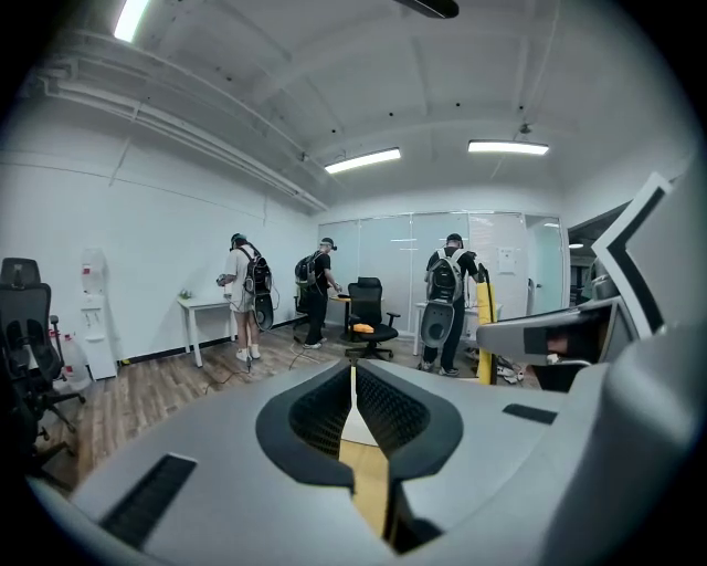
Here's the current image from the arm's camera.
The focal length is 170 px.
Operator: In the actual world, the point at (326, 275) is how far from the office chair near (367, 317)?
A: 0.78 metres B: 1.35 metres
Robot: A
Operator: which of the point at (376, 291) and the point at (327, 244) does the camera see from farther away
A: the point at (376, 291) B: the point at (327, 244)
Robot: B
Operator: Out of the point at (202, 244) and the point at (301, 238), which one is the farther away?
A: the point at (202, 244) B: the point at (301, 238)
Robot: B
Operator: What's nearer the camera in this picture, the point at (400, 218) or the office chair near (367, 317)?
A: the office chair near (367, 317) B: the point at (400, 218)
Robot: A
Operator: What distance is the point at (326, 275) from the camera at?
A: 0.87 metres B: 2.23 metres C: 1.39 metres
Robot: B
